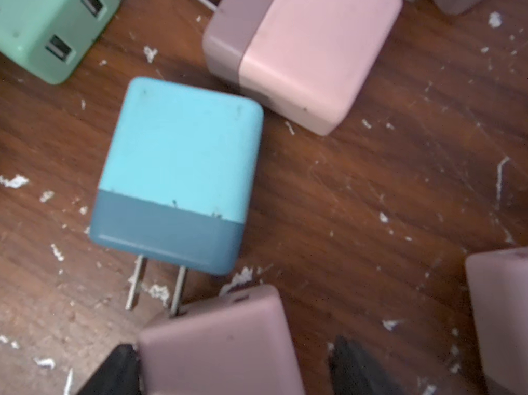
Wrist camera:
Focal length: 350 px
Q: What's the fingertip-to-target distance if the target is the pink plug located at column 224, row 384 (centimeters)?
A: ~0.7cm
